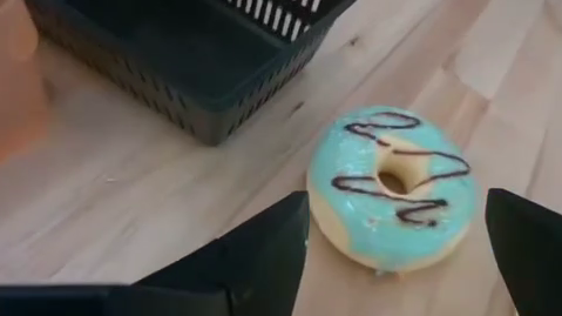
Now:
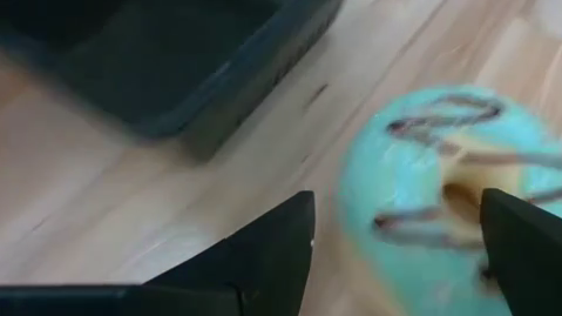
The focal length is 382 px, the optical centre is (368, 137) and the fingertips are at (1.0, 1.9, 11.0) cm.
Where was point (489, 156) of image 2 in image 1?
[409, 150]
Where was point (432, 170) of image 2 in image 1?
[372, 154]
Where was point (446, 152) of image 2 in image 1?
[381, 145]
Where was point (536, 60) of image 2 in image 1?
[451, 99]
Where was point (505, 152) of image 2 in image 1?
[419, 148]
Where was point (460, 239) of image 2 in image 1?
[386, 194]
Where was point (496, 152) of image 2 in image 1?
[414, 148]
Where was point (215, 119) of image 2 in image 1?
[234, 113]
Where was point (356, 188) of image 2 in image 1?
[322, 162]
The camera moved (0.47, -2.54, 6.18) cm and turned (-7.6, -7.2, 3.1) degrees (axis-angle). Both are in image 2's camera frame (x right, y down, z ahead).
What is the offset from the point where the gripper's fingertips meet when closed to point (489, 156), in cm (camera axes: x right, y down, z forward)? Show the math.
In image 1: (409, 150)
Lens distortion: small
With the camera's turn undone = (409, 150) rotated by (7.6, 7.2, -3.1) degrees = (458, 95)
Parallax in y = 95 - 156 = -61 px
Pixels from centre = 95 - 137 = -42 px
Depth = (focal length · move down - pixels from centre · move ahead) / parallax = (382 · (-2.54) - (-42) · 6.18) / (-61) = (-970.28 - (-259.56)) / (-61) = -710.72 / (-61) = 11.7 cm
Right of the camera = (x - centre x) · depth / focal length = (489 - 368) · 11.7 / 382 = 3.7 cm
Down from the camera = (y - centre y) · depth / focal length = (156 - 137) · 11.7 / 382 = 0.6 cm
Offset = (right, down, depth) - fingertips = (3.7, 0.6, 11.7) - (1.0, 1.9, 11.0) = (2.7, -1.3, 0.7) cm
Between the fingers? maybe
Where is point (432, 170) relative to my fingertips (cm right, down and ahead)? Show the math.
In image 1: (372, 154)
Lens distortion: small
With the camera's turn undone = (372, 154) rotated by (7.6, 7.2, -3.1) degrees = (420, 102)
Parallax in y = 102 - 170 = -68 px
Pixels from centre = 102 - 137 = -35 px
Depth = (focal length · move down - pixels from centre · move ahead) / parallax = (382 · (-2.54) - (-35) · 6.18) / (-68) = (-970.28 - (-216.3)) / (-68) = -753.98 / (-68) = 11.1 cm
Right of the camera = (x - centre x) · depth / focal length = (432 - 368) · 11.1 / 382 = 1.9 cm
Down from the camera = (y - centre y) · depth / focal length = (170 - 137) · 11.1 / 382 = 1.0 cm
Offset = (right, down, depth) - fingertips = (1.9, 1.0, 11.1) - (1.0, 1.9, 11.0) = (0.9, -0.9, 0.1) cm
Between the fingers? yes
